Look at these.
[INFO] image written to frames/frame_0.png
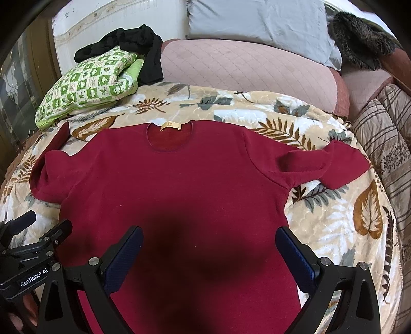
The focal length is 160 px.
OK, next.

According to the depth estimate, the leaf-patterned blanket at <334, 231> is 186 millimeters from the camera.
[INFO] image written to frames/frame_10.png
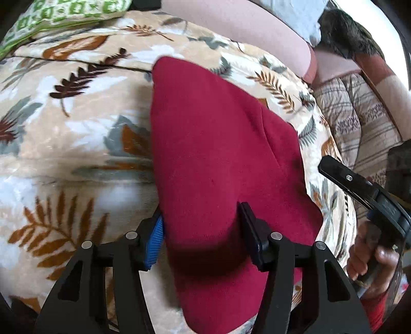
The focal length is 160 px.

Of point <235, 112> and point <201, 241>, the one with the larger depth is point <235, 112>.
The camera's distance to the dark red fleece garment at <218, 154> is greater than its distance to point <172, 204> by 22 millimeters.
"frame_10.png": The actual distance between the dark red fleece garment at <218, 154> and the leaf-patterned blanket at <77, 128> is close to 166 millimeters.
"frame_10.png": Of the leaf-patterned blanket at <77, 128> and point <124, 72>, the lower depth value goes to the leaf-patterned blanket at <77, 128>.
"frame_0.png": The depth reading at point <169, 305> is 133 millimeters.
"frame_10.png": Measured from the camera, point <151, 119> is 127 millimeters away.
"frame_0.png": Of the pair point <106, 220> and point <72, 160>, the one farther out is point <72, 160>.
